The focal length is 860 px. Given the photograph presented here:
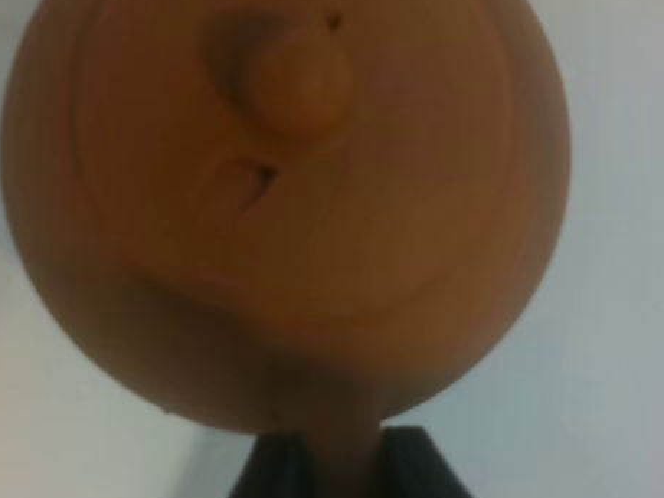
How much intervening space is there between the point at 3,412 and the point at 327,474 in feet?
0.700

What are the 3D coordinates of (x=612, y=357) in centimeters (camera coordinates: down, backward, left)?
(5.7, -46.5, -14.7)

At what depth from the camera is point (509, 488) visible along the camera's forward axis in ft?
1.580

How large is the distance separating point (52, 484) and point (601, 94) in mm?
321

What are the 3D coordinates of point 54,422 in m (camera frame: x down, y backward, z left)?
(0.064, -0.319, 0.103)

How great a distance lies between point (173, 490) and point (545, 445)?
19.9cm

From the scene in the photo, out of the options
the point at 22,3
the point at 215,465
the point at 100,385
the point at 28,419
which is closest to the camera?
the point at 22,3

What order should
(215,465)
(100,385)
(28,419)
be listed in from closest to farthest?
(28,419) → (100,385) → (215,465)

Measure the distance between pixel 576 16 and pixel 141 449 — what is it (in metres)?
0.301

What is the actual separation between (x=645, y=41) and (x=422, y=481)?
0.392 metres

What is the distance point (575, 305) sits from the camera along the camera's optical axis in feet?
1.529

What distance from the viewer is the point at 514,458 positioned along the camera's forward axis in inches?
18.86

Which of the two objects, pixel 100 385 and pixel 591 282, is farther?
pixel 591 282

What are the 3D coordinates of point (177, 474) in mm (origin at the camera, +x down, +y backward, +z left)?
(113, -434, 77)

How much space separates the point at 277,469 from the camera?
0.101 metres

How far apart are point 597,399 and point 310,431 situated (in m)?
0.387

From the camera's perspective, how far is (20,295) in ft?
0.878

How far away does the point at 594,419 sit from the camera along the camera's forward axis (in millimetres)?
470

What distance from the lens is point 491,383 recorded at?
476 millimetres

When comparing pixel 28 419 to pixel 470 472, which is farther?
pixel 470 472

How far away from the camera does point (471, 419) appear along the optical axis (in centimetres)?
47.9

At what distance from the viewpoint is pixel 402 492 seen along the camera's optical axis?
0.318 feet

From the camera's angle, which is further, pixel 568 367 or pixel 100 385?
pixel 568 367
